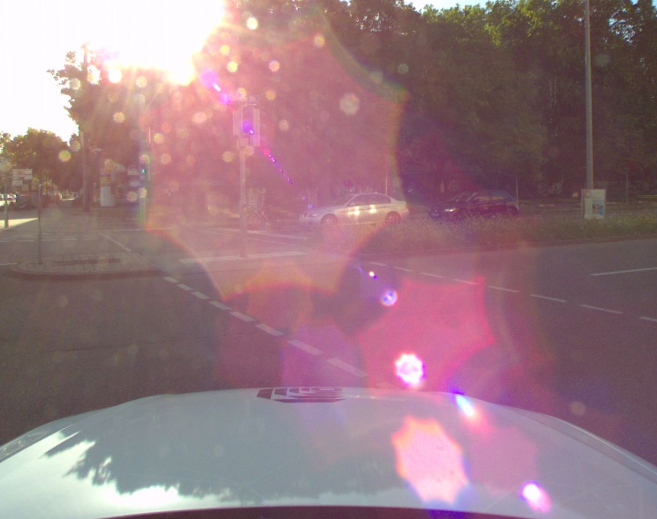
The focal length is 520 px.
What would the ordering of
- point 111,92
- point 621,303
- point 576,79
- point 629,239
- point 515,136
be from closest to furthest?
point 621,303
point 629,239
point 111,92
point 515,136
point 576,79

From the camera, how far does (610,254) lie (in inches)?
451

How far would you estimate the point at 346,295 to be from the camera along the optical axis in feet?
24.5

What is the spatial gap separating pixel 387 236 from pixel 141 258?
204 inches

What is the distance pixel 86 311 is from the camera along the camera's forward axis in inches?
253

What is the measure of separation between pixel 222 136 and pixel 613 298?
23.5m

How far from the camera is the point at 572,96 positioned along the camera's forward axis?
39728 mm

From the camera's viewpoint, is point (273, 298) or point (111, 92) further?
point (111, 92)

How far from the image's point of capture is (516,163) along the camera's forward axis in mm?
34472

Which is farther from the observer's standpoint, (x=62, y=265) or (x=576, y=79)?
(x=576, y=79)

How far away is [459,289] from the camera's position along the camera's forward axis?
7976mm

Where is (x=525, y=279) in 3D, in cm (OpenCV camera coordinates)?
(309, 27, 865)

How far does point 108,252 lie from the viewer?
41.0 ft

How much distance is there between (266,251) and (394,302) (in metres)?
5.30

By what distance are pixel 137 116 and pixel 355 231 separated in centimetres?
2146

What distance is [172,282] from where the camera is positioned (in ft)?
27.2

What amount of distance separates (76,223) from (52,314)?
23.4m

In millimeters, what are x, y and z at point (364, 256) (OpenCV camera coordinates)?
(683, -97, 10687)

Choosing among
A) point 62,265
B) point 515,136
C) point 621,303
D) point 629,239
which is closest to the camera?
point 621,303

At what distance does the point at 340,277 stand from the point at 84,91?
26.4 m

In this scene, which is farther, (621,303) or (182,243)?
(182,243)

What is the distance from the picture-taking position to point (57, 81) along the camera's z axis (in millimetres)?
32026

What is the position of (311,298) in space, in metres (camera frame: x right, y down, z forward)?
(-0.27, 0.51, 7.31)
